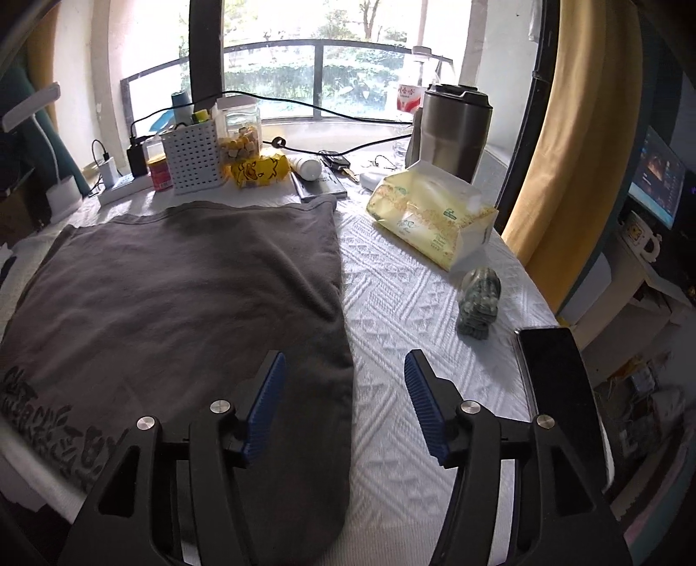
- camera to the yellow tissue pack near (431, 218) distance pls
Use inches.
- Its depth is about 9.8 inches.
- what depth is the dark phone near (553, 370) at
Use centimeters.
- 15.9 centimeters, roughly.
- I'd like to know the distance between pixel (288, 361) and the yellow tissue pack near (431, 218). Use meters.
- My estimate is 0.185 meters.
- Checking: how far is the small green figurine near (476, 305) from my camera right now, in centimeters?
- Around 17.4 centimeters.
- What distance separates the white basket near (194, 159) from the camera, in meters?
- About 0.338 meters from the camera.
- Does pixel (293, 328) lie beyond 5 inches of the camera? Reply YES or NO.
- YES.
